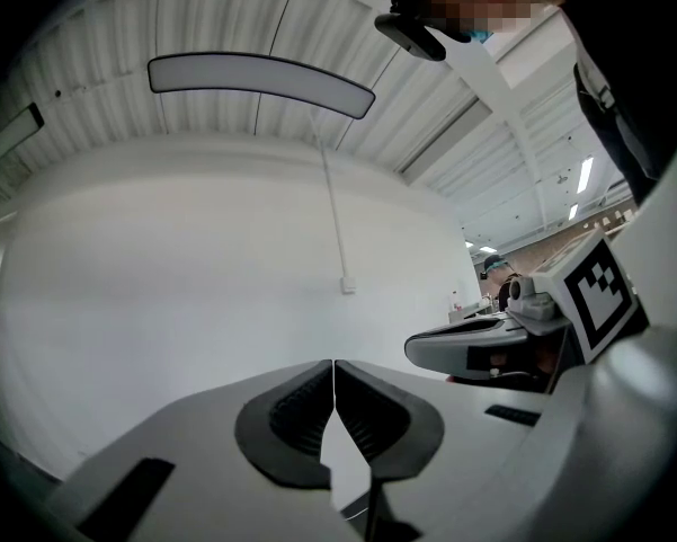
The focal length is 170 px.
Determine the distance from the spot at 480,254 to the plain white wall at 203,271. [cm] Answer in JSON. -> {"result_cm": 632.9}
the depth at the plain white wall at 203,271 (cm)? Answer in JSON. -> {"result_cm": 72.1}
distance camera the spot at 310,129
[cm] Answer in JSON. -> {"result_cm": 129.8}
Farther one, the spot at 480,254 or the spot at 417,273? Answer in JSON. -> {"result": "spot at 480,254"}
